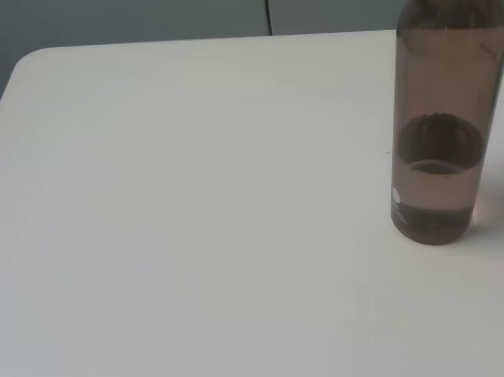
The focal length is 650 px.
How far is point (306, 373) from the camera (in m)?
0.409
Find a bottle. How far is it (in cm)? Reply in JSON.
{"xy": [453, 42], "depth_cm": 34.6}
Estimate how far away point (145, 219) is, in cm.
49.1
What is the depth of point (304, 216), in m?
0.494
